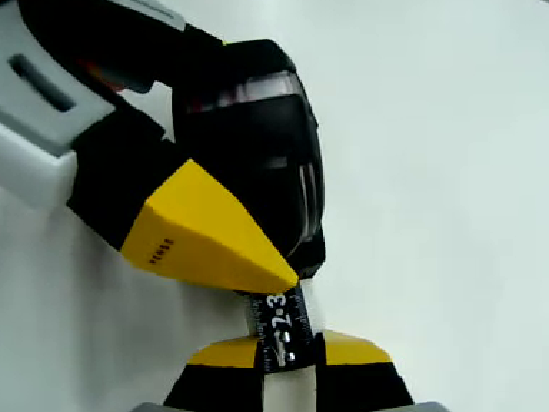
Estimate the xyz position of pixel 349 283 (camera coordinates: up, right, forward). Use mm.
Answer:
(-37, 35, 138)

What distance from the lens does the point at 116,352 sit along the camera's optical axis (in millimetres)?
123

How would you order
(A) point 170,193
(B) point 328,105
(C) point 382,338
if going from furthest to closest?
(B) point 328,105 > (C) point 382,338 > (A) point 170,193

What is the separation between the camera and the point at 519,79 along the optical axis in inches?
8.48

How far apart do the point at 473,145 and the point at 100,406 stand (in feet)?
0.901

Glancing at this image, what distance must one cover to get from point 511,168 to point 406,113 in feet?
0.288

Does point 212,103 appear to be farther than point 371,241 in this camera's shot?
No

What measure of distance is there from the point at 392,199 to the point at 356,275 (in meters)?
0.048

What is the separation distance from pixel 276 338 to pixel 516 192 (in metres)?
0.179

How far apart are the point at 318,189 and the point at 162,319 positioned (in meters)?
0.098

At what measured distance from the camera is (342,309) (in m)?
0.132

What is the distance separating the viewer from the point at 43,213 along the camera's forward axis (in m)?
0.160

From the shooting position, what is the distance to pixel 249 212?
0.298 feet

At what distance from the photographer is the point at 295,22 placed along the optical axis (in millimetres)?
246

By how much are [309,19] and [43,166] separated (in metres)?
0.274

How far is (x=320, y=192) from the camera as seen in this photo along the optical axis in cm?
9.5

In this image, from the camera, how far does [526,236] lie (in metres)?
0.142

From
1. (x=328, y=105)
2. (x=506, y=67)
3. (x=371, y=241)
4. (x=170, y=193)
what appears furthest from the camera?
(x=506, y=67)

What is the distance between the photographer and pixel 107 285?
139 millimetres

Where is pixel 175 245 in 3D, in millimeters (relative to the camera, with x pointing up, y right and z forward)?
(-10, -24, 69)

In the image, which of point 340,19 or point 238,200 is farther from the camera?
point 340,19

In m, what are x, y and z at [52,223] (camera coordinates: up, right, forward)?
(-0.013, -0.142, 0.156)

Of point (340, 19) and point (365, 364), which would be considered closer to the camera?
point (365, 364)
